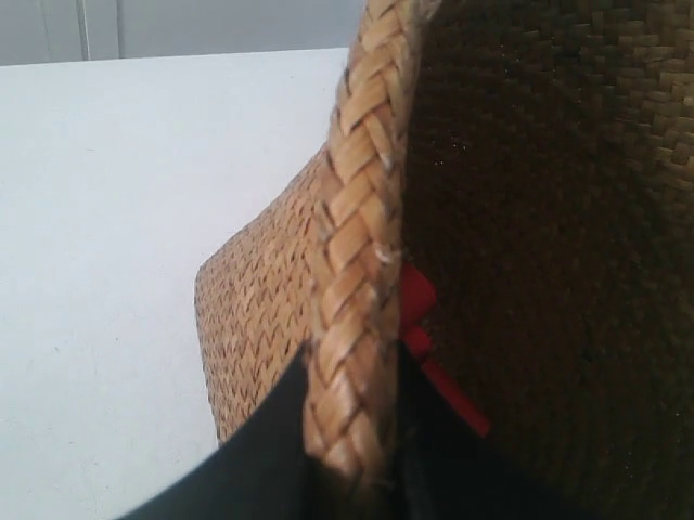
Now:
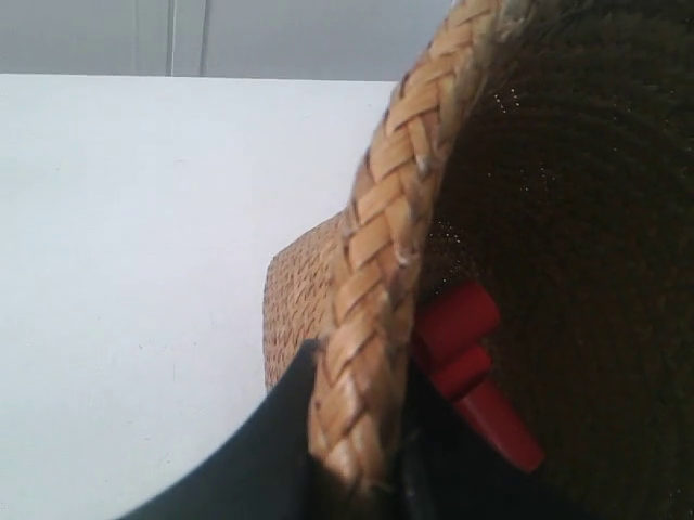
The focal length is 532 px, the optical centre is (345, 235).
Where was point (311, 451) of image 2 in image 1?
on the gripper
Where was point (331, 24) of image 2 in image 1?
out of view
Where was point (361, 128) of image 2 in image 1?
[274, 101]
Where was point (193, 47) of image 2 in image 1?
[87, 30]
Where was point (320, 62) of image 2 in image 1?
[229, 36]
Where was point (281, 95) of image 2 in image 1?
[185, 74]
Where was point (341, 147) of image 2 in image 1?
[253, 122]
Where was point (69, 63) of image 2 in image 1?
out of view
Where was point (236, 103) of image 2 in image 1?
[137, 85]
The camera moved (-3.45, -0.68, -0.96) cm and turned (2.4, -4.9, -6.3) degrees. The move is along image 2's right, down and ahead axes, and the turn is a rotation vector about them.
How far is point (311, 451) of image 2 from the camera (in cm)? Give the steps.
In image 1: it moves with the camera, so can't triangulate
Depth by eye: about 7.4 cm
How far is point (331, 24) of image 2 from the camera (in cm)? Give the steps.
In image 1: out of view, so can't triangulate
Depth by eye: about 83.4 cm
